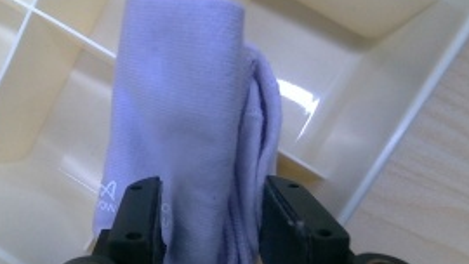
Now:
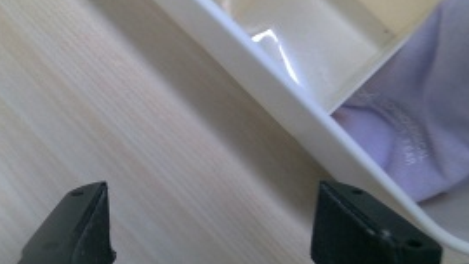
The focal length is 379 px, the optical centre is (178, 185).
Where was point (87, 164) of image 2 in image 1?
out of view
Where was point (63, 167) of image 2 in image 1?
out of view
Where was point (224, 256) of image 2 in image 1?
out of view
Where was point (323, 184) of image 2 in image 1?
on the gripper
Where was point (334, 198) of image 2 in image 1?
on the gripper
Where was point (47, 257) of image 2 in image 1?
on the gripper
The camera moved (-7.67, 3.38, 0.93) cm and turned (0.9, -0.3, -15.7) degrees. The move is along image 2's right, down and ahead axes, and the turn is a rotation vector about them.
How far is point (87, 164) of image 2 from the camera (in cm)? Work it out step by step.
Match in image 1: out of view, so can't triangulate
Estimated depth ≈ 18.6 cm
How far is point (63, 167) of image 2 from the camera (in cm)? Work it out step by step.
Match in image 1: out of view, so can't triangulate
Estimated depth ≈ 18.8 cm
